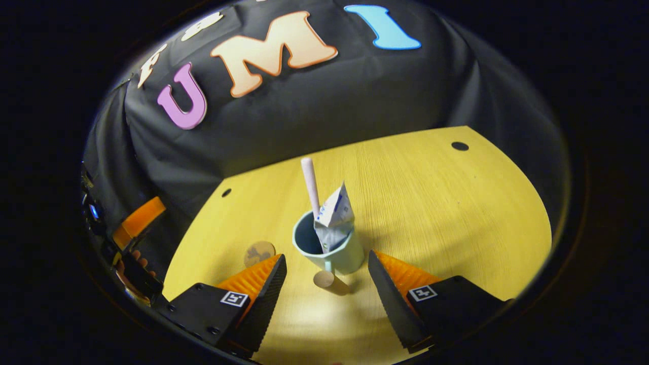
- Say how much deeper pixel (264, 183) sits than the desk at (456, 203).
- 31.4 cm
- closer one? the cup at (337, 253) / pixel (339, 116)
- the cup at (337, 253)
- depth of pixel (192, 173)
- 61.3 cm
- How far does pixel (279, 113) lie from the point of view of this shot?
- 46.0 cm
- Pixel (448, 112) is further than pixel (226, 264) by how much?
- 11.3 cm
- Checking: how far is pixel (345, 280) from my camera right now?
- 20.8 cm
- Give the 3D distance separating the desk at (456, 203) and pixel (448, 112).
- 44.9 cm
